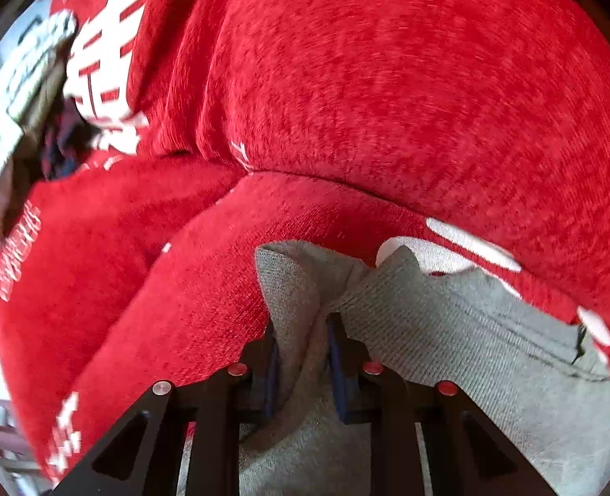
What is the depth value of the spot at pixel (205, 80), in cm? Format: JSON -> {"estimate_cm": 16.7}
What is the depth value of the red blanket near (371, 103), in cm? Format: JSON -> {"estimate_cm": 11.2}
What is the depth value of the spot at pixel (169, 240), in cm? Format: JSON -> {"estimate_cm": 21.4}
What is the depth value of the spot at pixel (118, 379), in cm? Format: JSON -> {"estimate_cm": 12.9}
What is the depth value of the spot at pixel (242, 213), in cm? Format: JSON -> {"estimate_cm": 20.8}
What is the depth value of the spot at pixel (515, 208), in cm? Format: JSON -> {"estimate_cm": 10.1}
